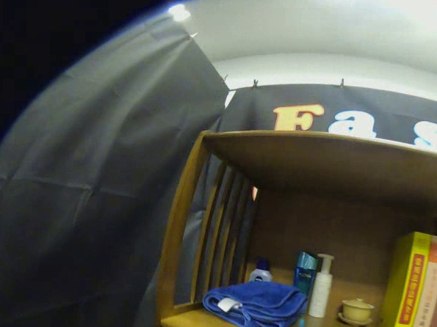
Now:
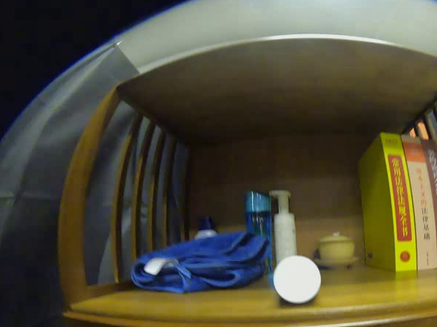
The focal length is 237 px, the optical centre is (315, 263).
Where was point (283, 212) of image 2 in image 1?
[324, 272]
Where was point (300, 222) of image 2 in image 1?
[336, 282]
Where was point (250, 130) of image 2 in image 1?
[315, 193]
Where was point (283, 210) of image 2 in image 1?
[325, 270]
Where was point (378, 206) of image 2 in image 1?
[396, 288]
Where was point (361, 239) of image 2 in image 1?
[379, 305]
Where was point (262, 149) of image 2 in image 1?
[322, 210]
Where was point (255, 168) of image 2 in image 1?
[311, 226]
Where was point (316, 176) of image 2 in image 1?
[359, 245]
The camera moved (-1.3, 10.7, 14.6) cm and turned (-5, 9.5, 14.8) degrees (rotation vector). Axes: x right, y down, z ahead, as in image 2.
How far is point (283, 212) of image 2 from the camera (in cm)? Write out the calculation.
Same point in image 1: (324, 272)
Lens distortion: too large to triangulate
Depth ≈ 49.0 cm
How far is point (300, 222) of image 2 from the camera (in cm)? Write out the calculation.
Same point in image 1: (336, 282)
Lens distortion: too large to triangulate
Depth ≈ 54.3 cm
